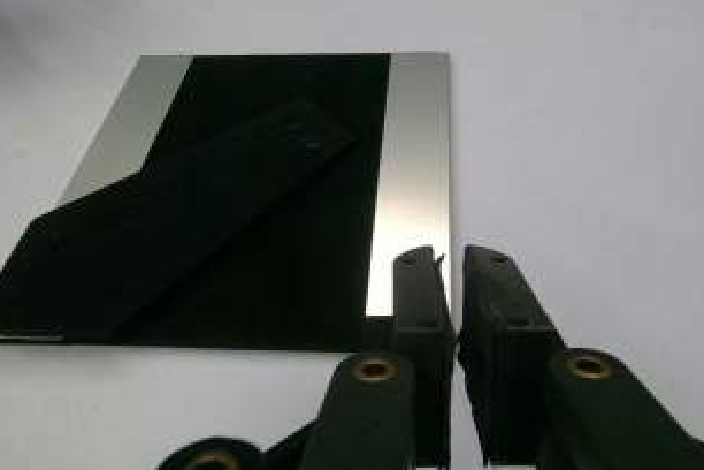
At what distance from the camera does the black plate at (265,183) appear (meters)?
0.199 m.
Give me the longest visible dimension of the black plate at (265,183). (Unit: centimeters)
13.8 cm.
